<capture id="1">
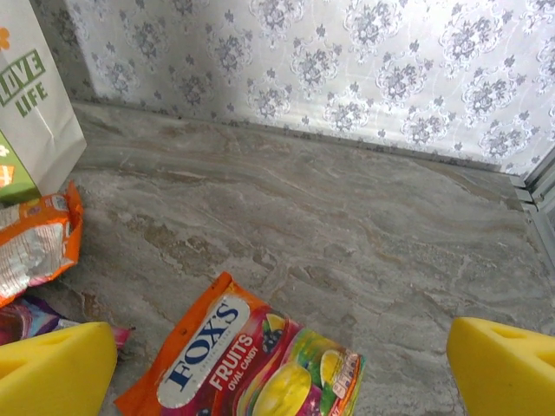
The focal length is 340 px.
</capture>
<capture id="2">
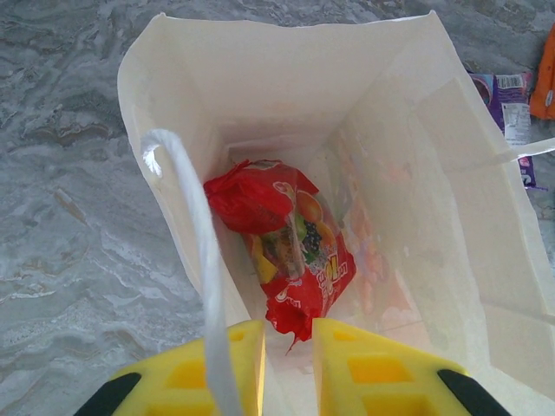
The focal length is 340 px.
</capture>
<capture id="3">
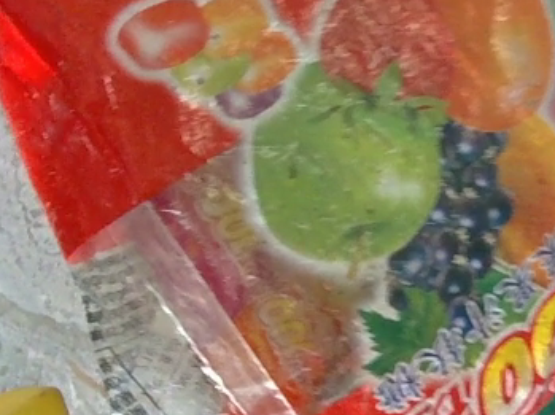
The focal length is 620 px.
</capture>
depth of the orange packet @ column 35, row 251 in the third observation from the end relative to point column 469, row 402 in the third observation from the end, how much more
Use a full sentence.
The distance from the camera to the orange packet @ column 35, row 251 in the third observation from the end exceeds that to point column 469, row 402 in the third observation from the end by 20.8cm.

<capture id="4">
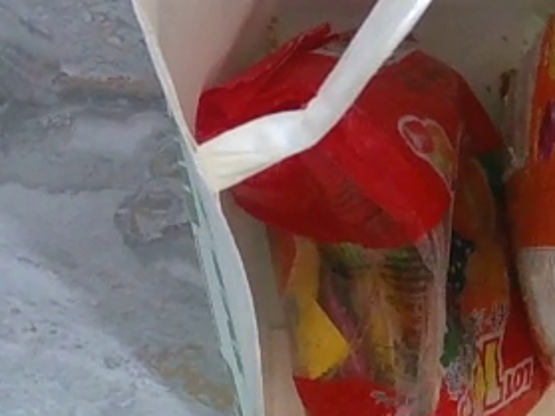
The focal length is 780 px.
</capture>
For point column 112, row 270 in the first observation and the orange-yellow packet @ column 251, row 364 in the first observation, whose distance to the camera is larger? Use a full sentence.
Between point column 112, row 270 in the first observation and the orange-yellow packet @ column 251, row 364 in the first observation, the one lying at greater depth is point column 112, row 270 in the first observation.

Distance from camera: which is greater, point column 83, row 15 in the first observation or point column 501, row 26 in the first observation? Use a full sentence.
In terms of distance to the camera, between point column 83, row 15 in the first observation and point column 501, row 26 in the first observation the larger belongs to point column 83, row 15 in the first observation.

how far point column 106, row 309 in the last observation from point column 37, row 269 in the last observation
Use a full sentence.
From point column 106, row 309 in the last observation to point column 37, row 269 in the last observation it is 3.3cm.

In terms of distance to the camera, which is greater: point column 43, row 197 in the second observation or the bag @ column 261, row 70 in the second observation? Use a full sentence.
Between point column 43, row 197 in the second observation and the bag @ column 261, row 70 in the second observation, the object deeper in the scene is point column 43, row 197 in the second observation.

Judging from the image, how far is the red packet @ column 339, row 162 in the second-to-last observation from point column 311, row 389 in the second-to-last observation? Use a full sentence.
Taking depth into account, the red packet @ column 339, row 162 in the second-to-last observation and point column 311, row 389 in the second-to-last observation are 4.0cm apart.

